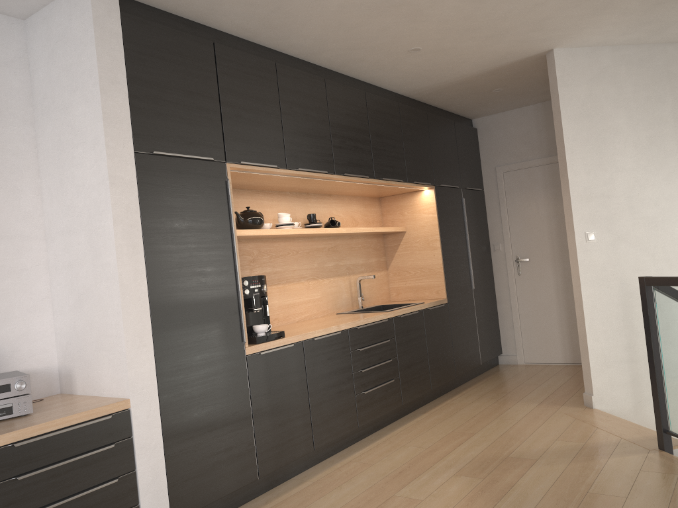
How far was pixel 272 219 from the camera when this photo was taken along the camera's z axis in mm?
4464

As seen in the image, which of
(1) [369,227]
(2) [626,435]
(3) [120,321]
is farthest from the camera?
(1) [369,227]

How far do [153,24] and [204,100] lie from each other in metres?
0.45

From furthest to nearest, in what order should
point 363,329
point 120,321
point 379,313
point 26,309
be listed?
point 379,313 > point 363,329 > point 26,309 > point 120,321

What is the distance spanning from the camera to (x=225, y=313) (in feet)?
10.5

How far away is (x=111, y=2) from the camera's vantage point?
280 centimetres

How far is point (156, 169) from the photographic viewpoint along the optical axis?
2919mm

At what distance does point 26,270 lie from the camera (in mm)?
2943

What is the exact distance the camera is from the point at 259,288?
3.58 metres

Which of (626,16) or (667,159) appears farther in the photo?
(667,159)

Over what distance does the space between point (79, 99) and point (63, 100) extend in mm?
140

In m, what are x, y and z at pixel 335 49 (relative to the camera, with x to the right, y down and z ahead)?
(-0.02, -1.37, 3.94)

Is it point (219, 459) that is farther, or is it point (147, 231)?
point (219, 459)

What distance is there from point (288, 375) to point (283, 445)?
1.33 feet

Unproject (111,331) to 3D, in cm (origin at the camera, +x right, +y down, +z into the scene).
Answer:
(-106, 36, 273)

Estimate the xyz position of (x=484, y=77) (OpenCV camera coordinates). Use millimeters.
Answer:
(1226, -1487, 4930)

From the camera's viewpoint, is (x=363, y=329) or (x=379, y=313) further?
(x=379, y=313)

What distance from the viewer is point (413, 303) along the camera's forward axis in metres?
5.17

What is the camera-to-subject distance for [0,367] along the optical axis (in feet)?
9.19

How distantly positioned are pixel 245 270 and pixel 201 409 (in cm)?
136

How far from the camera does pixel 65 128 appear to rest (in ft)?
9.45

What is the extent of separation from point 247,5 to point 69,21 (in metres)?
0.90

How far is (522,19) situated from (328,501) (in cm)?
315
